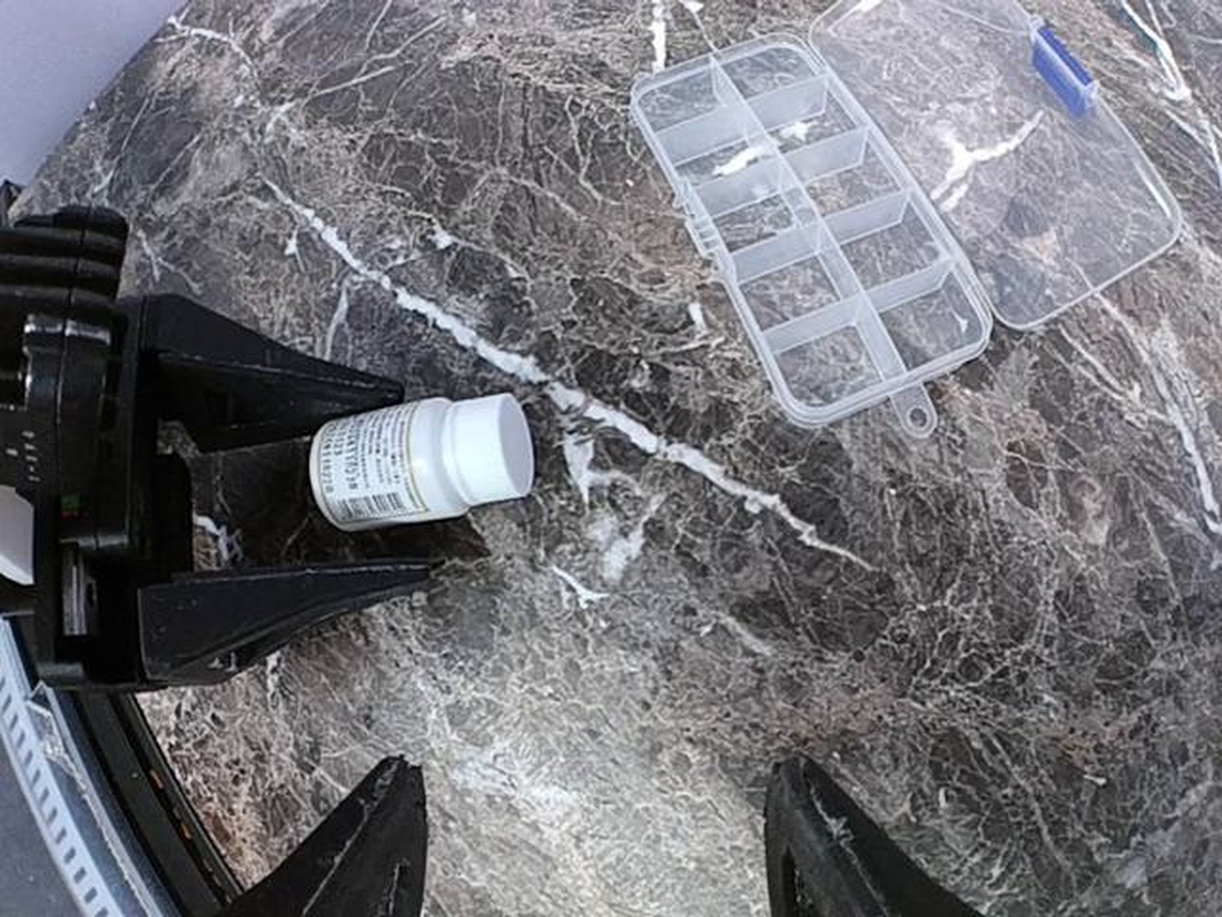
check: width of the white bottle at (440, 457) < 0.5 inches? Format: JSON
Answer:
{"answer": false}
